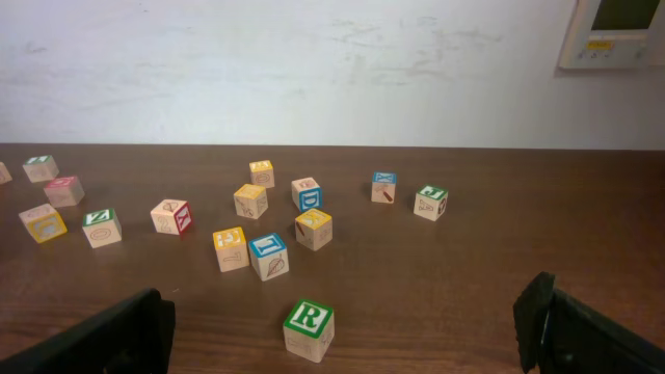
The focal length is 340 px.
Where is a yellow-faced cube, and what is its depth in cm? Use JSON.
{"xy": [40, 218], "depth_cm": 38.5}
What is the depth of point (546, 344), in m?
0.081
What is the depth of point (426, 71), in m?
0.557
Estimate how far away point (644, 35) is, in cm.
50.3
